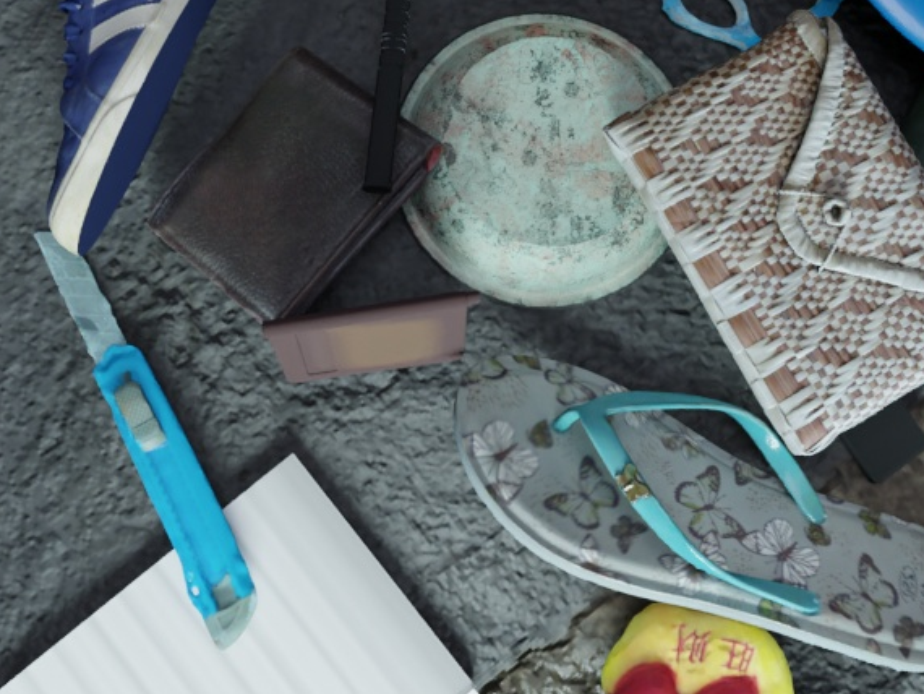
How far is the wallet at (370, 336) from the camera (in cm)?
67.8
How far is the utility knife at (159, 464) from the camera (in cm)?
70.6
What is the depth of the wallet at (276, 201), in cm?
72.3
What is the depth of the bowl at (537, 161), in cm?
74.7
